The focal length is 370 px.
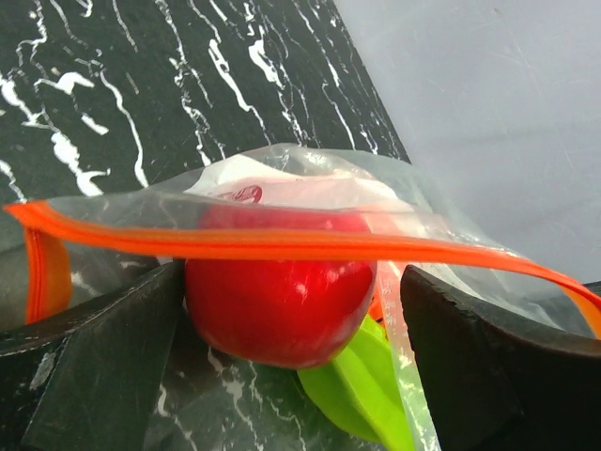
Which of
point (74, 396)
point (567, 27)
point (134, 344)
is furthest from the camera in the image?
point (567, 27)

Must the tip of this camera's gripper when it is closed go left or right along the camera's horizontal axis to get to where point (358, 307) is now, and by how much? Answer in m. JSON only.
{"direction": "right", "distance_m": 0.025}

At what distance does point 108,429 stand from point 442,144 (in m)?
0.515

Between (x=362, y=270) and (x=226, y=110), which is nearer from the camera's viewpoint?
(x=362, y=270)

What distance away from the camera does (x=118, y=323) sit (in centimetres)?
9.7

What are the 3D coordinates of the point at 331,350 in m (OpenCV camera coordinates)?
(0.014, 0.044, 0.131)

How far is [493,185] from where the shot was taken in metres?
0.490

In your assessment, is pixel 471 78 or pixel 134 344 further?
pixel 471 78

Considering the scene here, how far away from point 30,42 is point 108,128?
4.2cm

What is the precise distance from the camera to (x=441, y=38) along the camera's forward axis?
1.562ft

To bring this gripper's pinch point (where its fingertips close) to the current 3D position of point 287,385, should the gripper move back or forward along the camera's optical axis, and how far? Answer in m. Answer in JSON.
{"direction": "forward", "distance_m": 0.042}

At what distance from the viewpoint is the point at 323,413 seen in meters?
0.203

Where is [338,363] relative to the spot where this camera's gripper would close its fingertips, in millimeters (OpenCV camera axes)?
(23, 44, 22)

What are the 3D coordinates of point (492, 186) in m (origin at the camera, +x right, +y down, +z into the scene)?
(0.267, -0.056, 0.491)

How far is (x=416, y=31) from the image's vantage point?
1.601 ft

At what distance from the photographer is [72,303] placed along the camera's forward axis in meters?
0.128

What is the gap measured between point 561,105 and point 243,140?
0.414 metres

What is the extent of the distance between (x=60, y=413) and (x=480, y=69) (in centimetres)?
53.8

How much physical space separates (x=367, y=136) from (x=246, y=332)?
1.051ft

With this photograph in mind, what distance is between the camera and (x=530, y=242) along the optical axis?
0.488 m

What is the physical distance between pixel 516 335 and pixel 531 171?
18.71 inches

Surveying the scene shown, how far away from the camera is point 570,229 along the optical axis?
0.461m

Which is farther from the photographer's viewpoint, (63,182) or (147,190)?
(147,190)

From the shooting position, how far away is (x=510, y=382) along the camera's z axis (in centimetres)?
7.3

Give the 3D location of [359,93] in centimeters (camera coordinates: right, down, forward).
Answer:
(7.5, -15.4, 42.2)

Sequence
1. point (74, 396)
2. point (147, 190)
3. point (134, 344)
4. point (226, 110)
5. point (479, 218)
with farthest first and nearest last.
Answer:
point (479, 218), point (226, 110), point (147, 190), point (134, 344), point (74, 396)

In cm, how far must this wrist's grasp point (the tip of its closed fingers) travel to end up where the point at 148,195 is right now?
7.3
